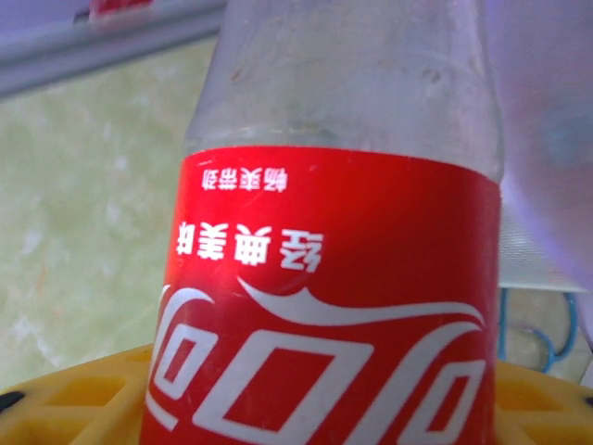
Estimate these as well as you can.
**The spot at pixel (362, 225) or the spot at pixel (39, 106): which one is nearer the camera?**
spot at pixel (362, 225)

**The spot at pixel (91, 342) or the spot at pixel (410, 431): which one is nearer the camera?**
spot at pixel (410, 431)

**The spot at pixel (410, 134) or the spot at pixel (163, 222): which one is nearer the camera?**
spot at pixel (410, 134)

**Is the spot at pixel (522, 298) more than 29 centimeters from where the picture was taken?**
Yes.

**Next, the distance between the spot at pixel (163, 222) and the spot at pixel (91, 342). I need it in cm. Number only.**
10.6

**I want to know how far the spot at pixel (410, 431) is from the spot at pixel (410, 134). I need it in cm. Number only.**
4.9

